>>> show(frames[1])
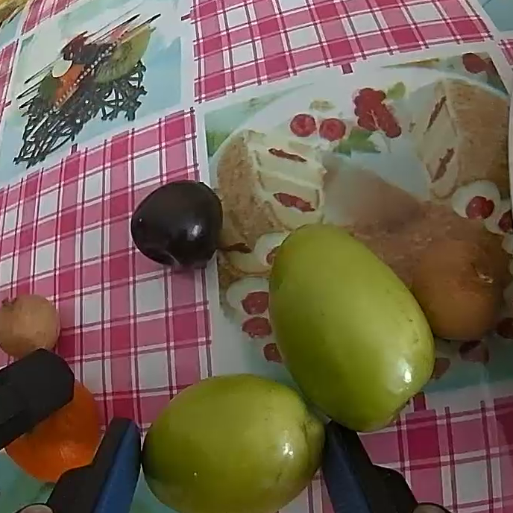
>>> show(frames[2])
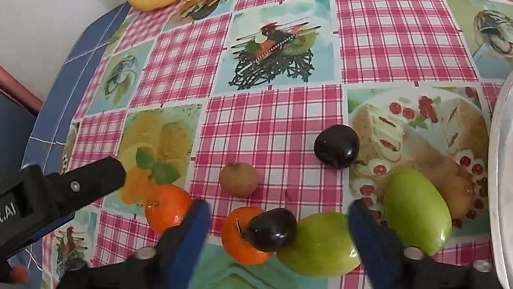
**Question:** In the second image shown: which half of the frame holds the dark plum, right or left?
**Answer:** right

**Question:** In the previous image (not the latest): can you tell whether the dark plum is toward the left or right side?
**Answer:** left

